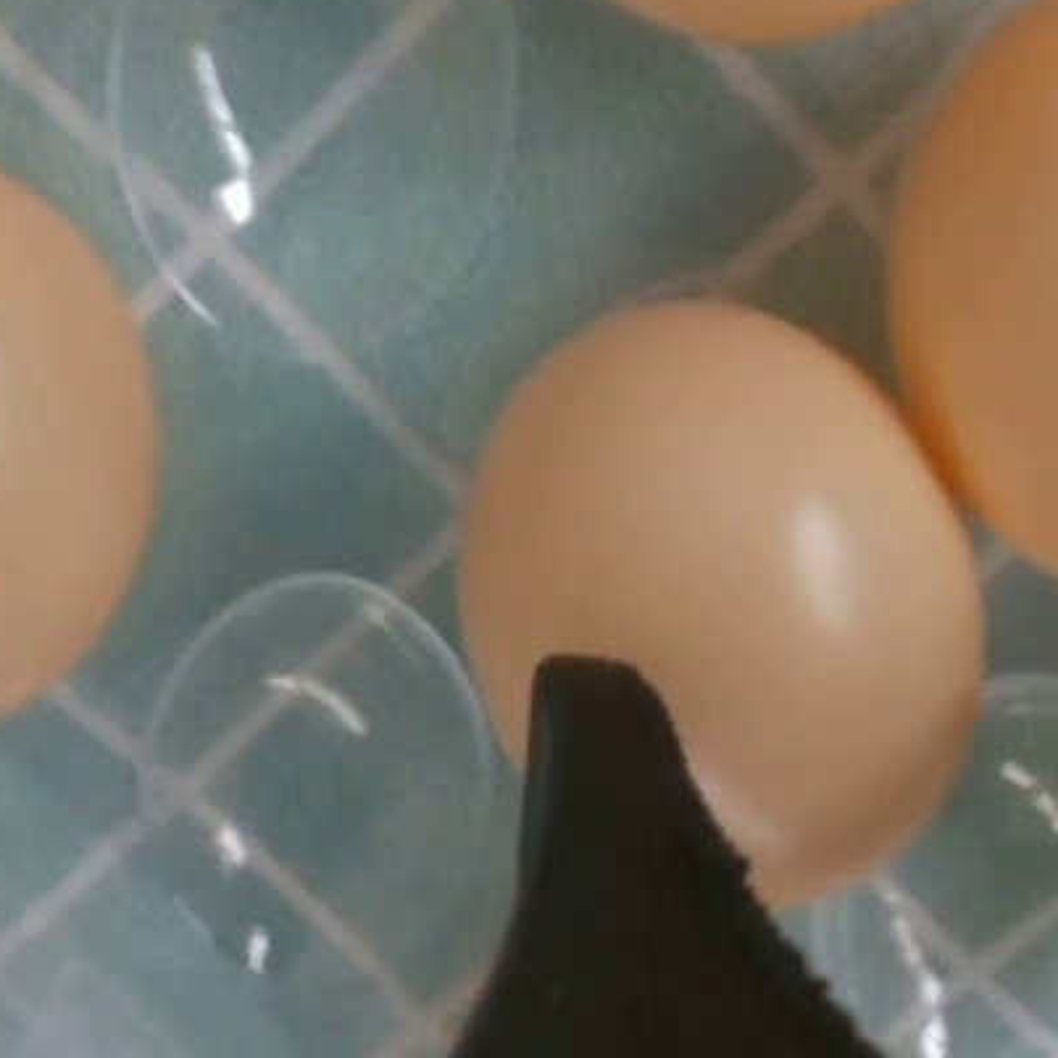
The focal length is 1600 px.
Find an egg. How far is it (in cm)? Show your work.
Location: (719, 582)
Opposite edges: (488, 448), (973, 724)
Size in pixels = √((973 − 488)² + (724 − 448)²) = 558 px
Actual size ≈ 4.6 cm
Distance = focal length × actual size ÷ size in pixels = 1600 × 4.6 ÷ 558 = 13.2 cm
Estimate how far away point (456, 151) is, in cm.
16.0
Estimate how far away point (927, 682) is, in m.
0.130
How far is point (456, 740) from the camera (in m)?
0.178
